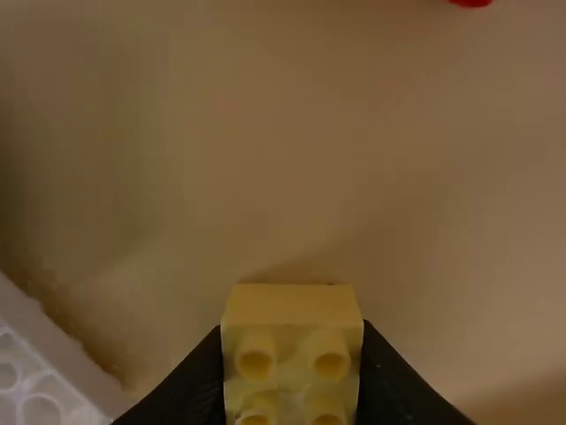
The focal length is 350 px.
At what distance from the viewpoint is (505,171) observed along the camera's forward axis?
0.086m

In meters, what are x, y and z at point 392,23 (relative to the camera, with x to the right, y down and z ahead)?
(0.023, -0.044, 0.078)

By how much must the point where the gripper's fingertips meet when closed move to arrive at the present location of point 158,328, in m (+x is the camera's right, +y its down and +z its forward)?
(-0.039, -0.002, 0.006)

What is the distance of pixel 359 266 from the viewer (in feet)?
0.309

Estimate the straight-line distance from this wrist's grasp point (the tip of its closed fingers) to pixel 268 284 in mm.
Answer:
17

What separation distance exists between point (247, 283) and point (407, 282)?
44 mm

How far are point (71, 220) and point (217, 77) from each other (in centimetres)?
5.5

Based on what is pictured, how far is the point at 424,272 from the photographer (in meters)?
0.094

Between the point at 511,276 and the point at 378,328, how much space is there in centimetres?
3.9

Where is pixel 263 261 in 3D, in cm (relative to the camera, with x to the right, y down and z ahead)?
(-0.8, 1.2, 9.4)

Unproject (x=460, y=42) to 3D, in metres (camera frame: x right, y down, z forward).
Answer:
(0.039, -0.040, 0.079)

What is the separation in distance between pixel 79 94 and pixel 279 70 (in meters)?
0.049

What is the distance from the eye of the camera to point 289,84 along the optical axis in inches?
3.23

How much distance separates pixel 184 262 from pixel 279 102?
0.050 metres

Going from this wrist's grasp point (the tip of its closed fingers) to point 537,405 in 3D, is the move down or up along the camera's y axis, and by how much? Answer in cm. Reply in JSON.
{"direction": "down", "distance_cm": 2.4}

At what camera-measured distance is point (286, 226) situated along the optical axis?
9.1 centimetres

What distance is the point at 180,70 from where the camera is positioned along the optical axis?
8.2 centimetres

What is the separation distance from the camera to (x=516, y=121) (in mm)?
83

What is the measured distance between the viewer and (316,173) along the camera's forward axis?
0.088 metres

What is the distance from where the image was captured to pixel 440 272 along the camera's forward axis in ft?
0.309

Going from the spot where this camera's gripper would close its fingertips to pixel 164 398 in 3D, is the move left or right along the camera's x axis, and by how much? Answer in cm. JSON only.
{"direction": "left", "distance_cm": 2.2}
